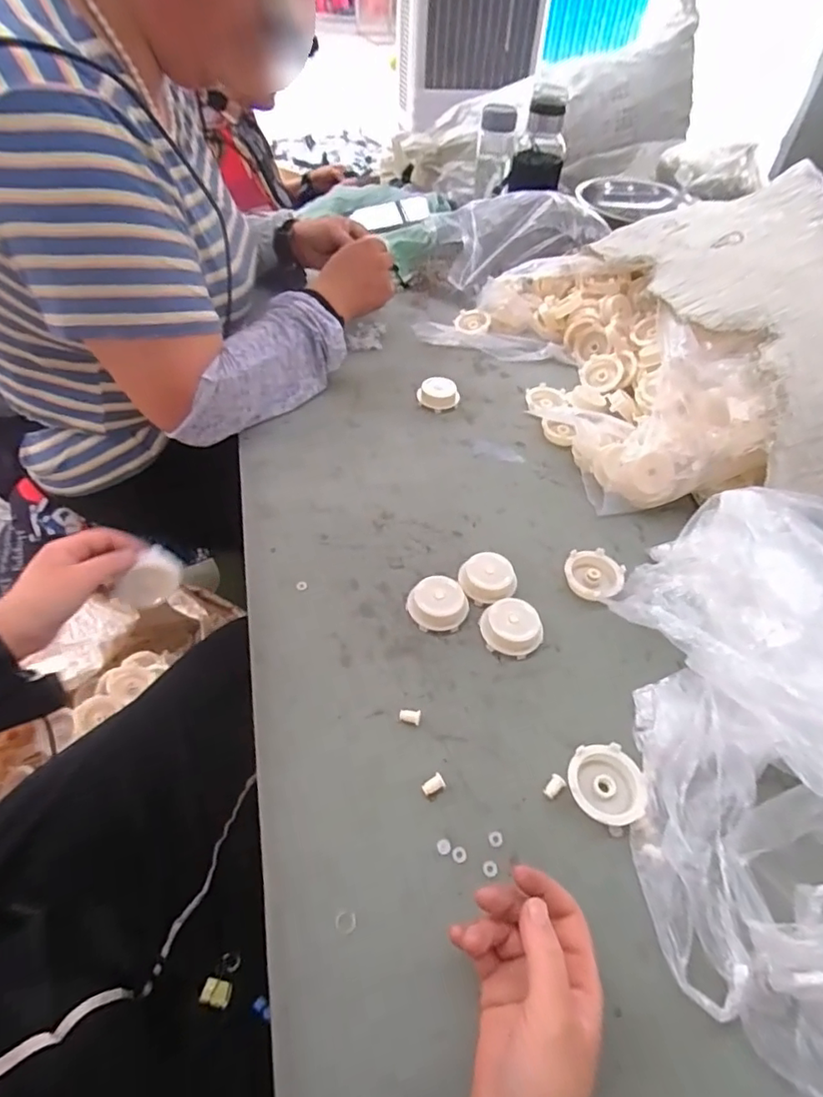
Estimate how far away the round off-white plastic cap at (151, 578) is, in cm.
49.9
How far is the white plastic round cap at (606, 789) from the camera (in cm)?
39.5
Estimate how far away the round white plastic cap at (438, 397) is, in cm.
71.4
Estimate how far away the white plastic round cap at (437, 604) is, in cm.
48.9
